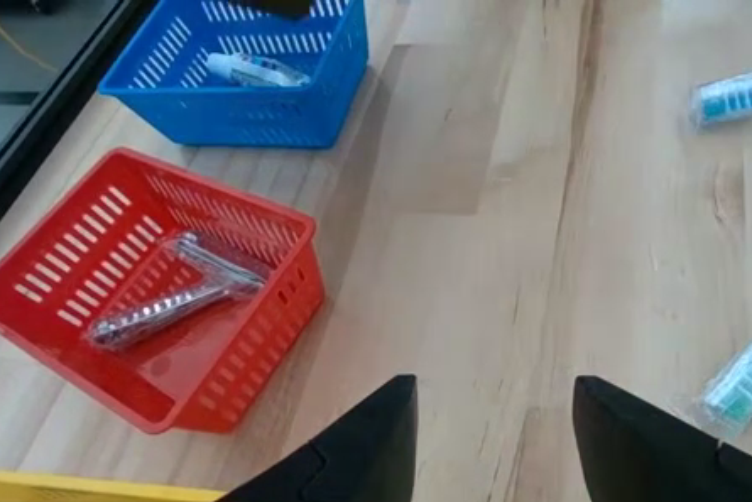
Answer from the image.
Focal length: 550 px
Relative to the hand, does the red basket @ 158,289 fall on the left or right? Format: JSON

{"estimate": "left"}

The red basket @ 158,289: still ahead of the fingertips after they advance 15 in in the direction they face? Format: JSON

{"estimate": false}

